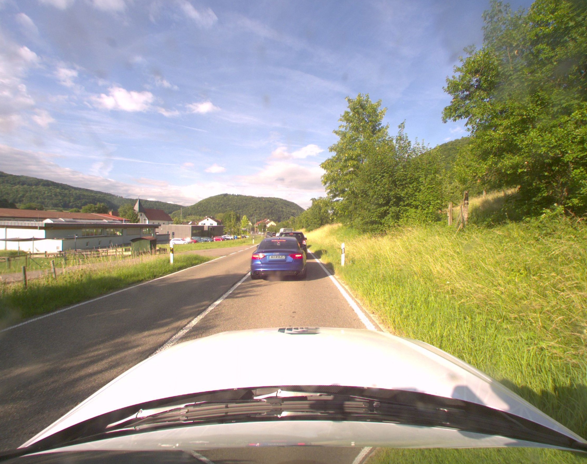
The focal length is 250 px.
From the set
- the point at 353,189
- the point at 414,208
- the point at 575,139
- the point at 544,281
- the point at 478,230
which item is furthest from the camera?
the point at 353,189

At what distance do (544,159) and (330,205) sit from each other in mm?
20668

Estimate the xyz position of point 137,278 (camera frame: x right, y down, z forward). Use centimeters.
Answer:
(-496, 145, 813)

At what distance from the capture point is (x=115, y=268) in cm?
986

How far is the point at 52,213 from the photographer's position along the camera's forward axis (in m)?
68.5

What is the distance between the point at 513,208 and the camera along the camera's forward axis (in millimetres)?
7830

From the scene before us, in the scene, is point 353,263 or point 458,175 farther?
point 353,263

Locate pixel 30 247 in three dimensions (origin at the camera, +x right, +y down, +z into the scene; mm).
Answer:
(-44509, 2483, 43304)

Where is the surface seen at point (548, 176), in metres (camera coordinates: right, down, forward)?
(7.09, -1.51, 7.01)

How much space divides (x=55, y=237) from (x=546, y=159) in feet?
203

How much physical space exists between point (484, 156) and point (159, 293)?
10.1 metres

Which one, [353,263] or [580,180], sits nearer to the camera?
[580,180]

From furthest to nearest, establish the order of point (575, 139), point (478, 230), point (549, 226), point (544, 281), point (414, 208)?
1. point (414, 208)
2. point (478, 230)
3. point (549, 226)
4. point (575, 139)
5. point (544, 281)

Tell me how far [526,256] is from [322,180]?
22.7m

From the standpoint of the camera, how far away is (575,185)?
664 centimetres

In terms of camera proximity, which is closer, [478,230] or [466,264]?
[466,264]

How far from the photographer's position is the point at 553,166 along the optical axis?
6649mm

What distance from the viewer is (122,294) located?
639 centimetres

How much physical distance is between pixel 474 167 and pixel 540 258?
3332 millimetres

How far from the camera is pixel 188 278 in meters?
8.51

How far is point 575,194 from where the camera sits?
6227 millimetres

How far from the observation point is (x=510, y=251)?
6.11m

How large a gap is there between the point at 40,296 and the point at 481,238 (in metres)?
11.0
